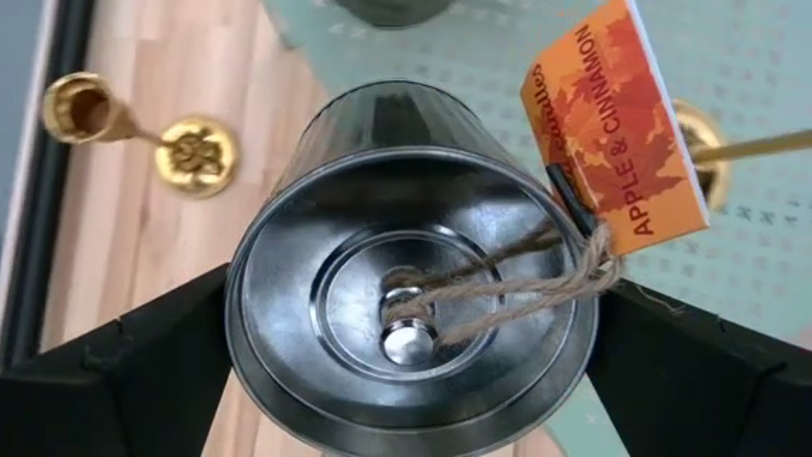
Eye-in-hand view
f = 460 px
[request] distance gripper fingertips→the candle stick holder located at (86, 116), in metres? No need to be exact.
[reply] 0.19 metres.
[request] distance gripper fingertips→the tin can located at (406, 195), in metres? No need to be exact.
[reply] 0.03 metres.
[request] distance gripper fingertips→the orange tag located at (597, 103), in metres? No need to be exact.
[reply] 0.06 metres.
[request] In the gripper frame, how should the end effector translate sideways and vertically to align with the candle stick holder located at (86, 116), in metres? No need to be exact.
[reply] Left 0.15 metres / up 0.02 metres.
